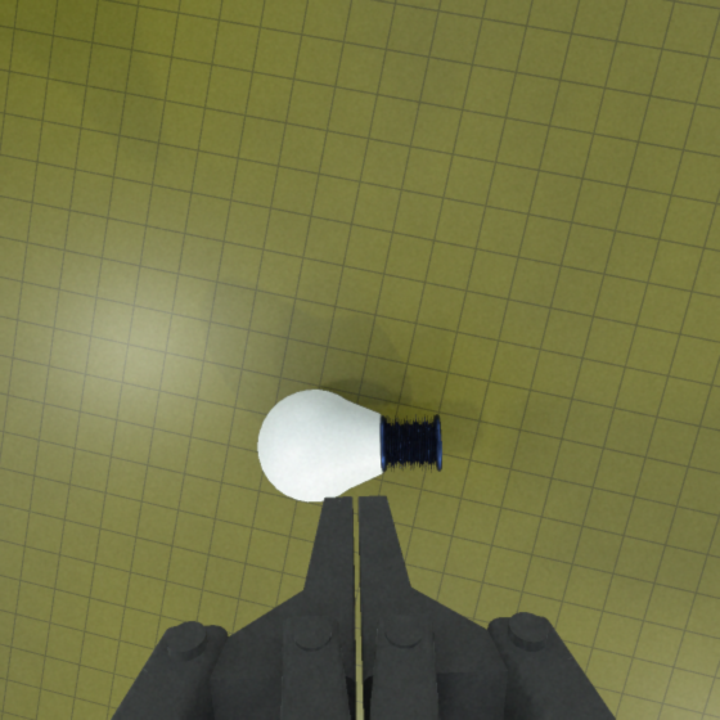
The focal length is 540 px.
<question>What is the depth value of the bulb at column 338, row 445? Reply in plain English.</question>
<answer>In camera coordinates, the bulb at column 338, row 445 has a depth of 14.3 centimeters.</answer>
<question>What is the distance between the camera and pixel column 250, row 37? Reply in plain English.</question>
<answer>The estimated depth of pixel column 250, row 37 from the camera is 16.2 centimeters.</answer>
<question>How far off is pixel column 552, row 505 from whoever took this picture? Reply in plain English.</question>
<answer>From where the picture was taken, pixel column 552, row 505 is about 16.9 centimeters away.</answer>
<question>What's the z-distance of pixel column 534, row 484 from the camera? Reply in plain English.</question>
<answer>Measured from the camera, pixel column 534, row 484 is 16.9 centimeters away.</answer>
